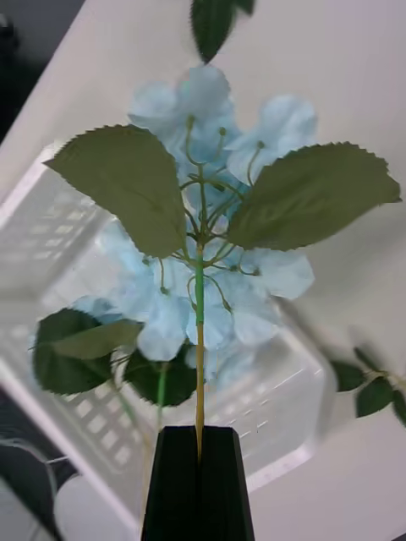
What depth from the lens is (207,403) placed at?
1.435 ft

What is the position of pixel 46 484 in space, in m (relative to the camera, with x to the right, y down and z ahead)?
(-0.268, 0.373, 0.571)

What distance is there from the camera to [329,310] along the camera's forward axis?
379 millimetres

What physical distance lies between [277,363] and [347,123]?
10.88 inches

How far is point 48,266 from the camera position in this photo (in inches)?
17.59

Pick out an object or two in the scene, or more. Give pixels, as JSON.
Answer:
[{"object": "blue flower", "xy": [211, 210]}]

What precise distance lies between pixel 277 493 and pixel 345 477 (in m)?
0.09

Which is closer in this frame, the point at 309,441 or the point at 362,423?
the point at 309,441

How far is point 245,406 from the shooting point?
41.8cm

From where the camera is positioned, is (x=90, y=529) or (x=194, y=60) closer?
(x=194, y=60)

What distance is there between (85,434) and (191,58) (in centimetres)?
44.7

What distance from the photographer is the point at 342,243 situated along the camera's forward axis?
1.186ft

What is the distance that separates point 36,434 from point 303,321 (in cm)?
47.4

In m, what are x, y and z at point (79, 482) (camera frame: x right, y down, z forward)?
(-0.201, 0.350, 0.541)

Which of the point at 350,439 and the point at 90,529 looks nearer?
the point at 350,439

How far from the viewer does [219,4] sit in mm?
341

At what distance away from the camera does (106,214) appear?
0.42 meters

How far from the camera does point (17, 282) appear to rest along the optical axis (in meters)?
0.43
